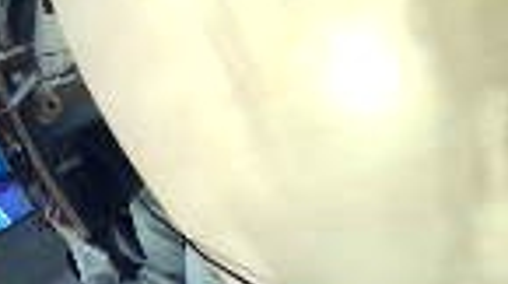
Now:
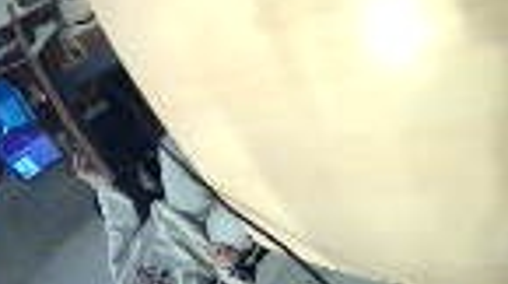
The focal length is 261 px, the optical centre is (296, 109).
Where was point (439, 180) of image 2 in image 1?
[368, 211]
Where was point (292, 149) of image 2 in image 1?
[255, 195]
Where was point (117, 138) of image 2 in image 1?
[91, 195]
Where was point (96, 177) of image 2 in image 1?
[70, 231]
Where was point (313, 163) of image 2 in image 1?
[273, 206]
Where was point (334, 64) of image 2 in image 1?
[278, 129]
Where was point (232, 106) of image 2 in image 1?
[206, 162]
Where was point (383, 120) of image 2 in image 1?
[318, 168]
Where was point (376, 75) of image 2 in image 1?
[308, 135]
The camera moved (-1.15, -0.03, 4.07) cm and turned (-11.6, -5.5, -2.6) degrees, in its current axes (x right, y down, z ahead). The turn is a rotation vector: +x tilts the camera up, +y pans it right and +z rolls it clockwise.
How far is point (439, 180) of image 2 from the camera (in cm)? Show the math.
Match in image 1: (368, 211)
Lens distortion: too large to triangulate
Estimated depth ~ 11.0 cm
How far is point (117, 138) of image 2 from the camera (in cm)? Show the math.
Match in image 1: (91, 195)
Lens distortion: too large to triangulate
Estimated depth ~ 155.0 cm
